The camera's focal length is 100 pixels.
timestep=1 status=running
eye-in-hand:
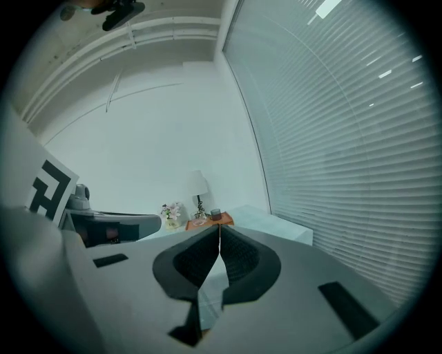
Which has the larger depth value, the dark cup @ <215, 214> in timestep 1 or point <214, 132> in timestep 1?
Point <214, 132> in timestep 1

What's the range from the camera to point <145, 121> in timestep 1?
78.7cm

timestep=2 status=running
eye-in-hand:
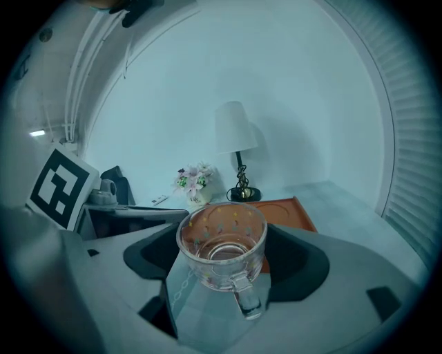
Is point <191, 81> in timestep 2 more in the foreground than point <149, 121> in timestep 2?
Yes

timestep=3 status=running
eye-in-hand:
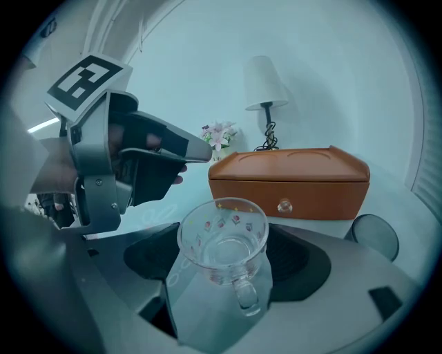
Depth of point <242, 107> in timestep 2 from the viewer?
32.2cm

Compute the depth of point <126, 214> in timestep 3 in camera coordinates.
23.9cm

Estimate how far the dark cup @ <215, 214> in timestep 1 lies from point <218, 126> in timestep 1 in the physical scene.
76.7cm

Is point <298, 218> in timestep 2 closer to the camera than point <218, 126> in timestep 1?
Yes

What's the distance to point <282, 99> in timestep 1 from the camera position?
38.7cm

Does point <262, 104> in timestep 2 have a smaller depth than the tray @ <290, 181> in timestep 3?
No

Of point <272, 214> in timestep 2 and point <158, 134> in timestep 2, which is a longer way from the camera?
Point <158, 134> in timestep 2

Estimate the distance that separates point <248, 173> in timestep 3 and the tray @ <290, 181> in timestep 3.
5.9cm

